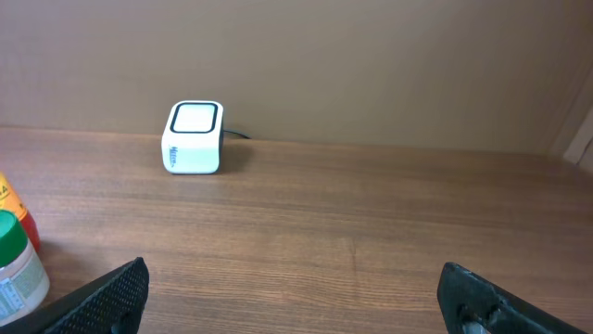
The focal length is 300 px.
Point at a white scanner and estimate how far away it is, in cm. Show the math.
Location: (192, 134)
Endpoints: (162, 136), (222, 136)
Span in the image = 222 - 162 = 60 px
True span ≈ 9.4 cm
Depth = focal length * true span / span in the image = 300 * 9.4 / 60 = 47.0 cm
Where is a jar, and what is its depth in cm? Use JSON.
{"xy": [23, 275], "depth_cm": 23.7}
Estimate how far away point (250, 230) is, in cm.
37.9
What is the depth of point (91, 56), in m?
0.57
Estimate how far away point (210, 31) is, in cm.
54.0
